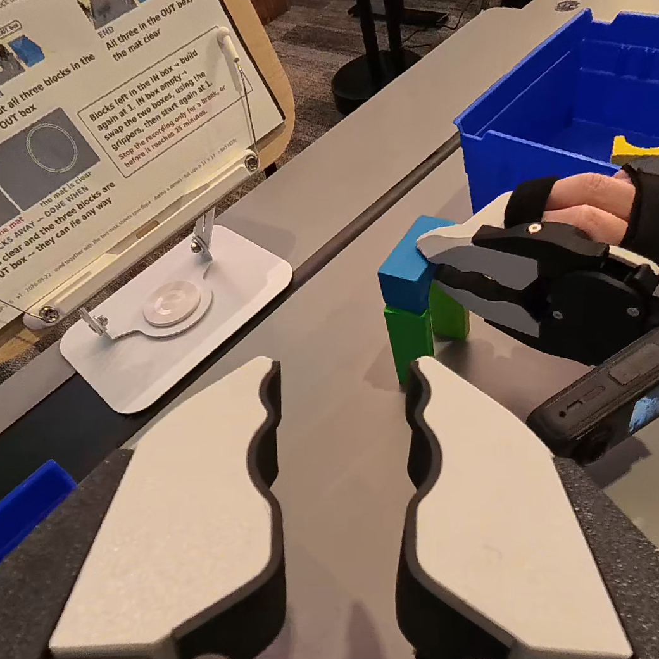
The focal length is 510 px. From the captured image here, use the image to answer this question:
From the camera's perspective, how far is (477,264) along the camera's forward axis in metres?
0.303

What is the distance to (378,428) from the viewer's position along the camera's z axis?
39.9 cm

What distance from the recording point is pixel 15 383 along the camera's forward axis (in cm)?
53.7

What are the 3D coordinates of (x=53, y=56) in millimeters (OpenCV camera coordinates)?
(-174, -169, 359)

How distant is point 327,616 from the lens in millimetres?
315

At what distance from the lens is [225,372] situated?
1.569 ft

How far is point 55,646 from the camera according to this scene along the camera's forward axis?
58mm

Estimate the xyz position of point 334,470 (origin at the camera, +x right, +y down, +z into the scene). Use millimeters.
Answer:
(5, 112, 385)

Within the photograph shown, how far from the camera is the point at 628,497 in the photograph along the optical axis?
0.319m

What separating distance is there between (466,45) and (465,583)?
2.776 feet

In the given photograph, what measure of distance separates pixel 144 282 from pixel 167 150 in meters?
0.220

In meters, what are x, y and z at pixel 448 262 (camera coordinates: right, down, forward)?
(0.074, -0.038, 0.318)

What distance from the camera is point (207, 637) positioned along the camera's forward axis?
0.061 metres

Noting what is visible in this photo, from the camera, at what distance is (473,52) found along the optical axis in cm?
75.4

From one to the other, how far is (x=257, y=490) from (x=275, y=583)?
0.017m
